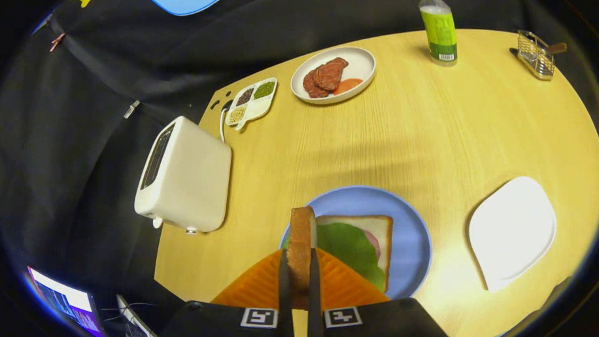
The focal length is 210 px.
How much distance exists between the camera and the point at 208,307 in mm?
66

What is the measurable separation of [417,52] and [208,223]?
615 millimetres

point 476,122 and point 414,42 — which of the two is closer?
point 476,122

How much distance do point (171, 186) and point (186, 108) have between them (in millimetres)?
816

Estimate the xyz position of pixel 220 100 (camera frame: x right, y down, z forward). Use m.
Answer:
(-0.294, -0.287, 0.718)

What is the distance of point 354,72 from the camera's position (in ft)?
1.371

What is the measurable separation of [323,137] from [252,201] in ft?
0.626

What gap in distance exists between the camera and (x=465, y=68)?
0.937 ft

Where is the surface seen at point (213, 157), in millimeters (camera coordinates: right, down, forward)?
(-174, -26, 409)

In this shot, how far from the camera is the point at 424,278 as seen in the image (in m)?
0.183

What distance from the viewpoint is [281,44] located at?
1.903 feet

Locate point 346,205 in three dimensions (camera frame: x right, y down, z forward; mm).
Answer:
(65, 58, 289)

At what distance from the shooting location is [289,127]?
443 mm

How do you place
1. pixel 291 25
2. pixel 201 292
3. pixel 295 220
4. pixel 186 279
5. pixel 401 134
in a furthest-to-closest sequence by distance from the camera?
1. pixel 291 25
2. pixel 186 279
3. pixel 201 292
4. pixel 401 134
5. pixel 295 220

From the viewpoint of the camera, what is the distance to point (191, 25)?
481mm

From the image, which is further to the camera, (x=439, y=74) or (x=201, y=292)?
(x=201, y=292)

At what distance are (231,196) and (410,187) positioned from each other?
337 mm

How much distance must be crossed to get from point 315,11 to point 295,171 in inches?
20.43

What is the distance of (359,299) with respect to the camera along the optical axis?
0.080 metres

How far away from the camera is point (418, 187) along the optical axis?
0.869 feet

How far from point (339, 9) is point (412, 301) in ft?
2.231

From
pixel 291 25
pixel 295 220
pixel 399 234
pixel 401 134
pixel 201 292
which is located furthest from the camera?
pixel 291 25
